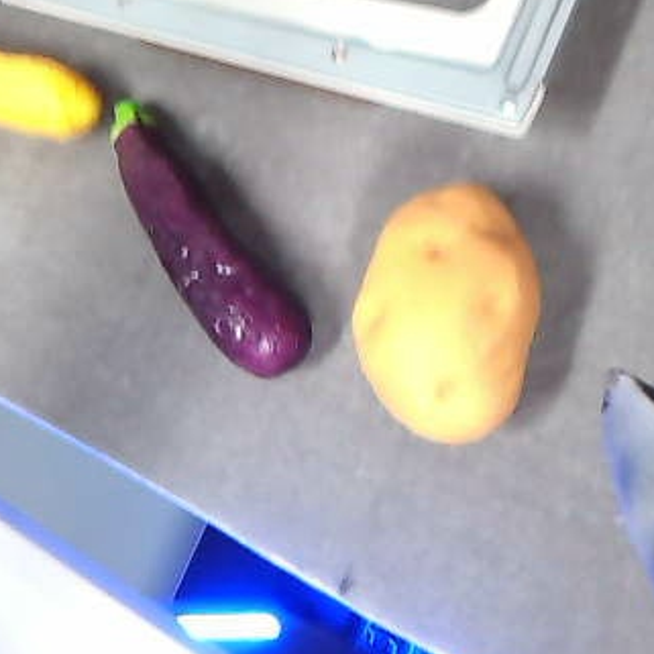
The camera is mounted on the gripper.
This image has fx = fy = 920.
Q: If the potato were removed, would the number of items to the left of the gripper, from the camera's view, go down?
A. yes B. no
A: B.
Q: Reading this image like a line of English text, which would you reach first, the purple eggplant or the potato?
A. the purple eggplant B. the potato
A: A.
